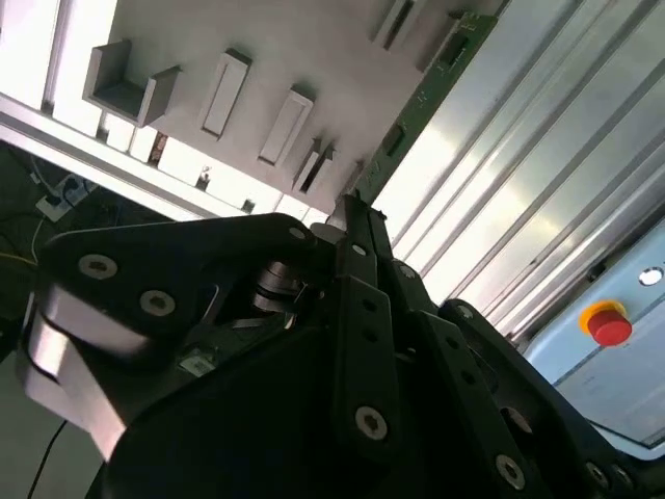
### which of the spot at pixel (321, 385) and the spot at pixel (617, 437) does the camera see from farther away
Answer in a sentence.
In this photo, of the spot at pixel (321, 385) and the spot at pixel (617, 437), the more distant one is the spot at pixel (617, 437).

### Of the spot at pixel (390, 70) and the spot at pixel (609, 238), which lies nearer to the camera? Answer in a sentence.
Between the spot at pixel (390, 70) and the spot at pixel (609, 238), the one closer to the camera is the spot at pixel (390, 70).

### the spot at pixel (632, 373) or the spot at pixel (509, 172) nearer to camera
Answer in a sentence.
Depth-wise, of the spot at pixel (632, 373) and the spot at pixel (509, 172), the nearer is the spot at pixel (509, 172).

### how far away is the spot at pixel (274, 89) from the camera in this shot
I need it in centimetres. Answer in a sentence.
The camera sees the spot at pixel (274, 89) at a depth of 27.8 cm.

